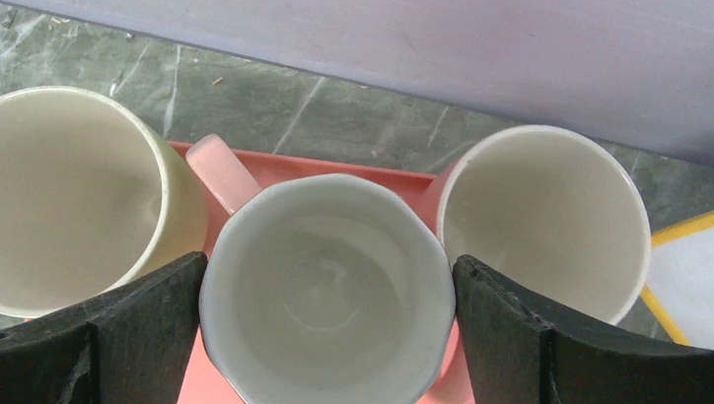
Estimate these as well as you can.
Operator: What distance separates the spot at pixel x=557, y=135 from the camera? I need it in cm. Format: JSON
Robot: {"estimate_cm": 16.3}
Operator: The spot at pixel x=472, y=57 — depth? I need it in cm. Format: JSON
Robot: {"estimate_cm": 24.0}
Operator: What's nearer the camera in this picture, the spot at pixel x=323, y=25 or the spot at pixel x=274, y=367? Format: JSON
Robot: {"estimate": "spot at pixel x=274, y=367"}
